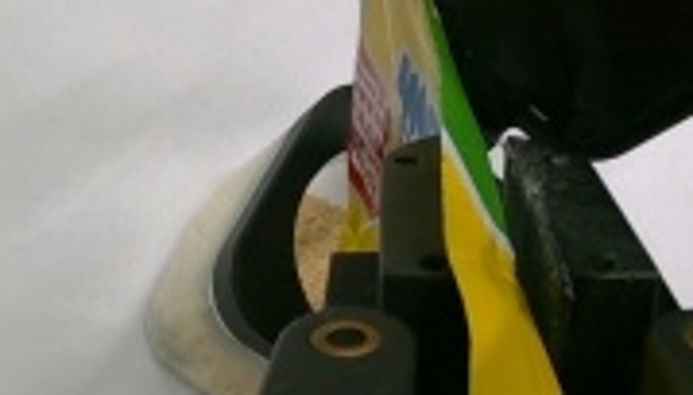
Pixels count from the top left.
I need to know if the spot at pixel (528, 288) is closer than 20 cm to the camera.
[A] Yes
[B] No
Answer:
[A] Yes
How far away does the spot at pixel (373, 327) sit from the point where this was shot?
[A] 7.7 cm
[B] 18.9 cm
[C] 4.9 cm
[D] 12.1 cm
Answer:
[A] 7.7 cm
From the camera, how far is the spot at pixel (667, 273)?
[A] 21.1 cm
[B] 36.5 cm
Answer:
[B] 36.5 cm
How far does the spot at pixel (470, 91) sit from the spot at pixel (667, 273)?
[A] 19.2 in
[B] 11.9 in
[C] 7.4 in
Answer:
[C] 7.4 in
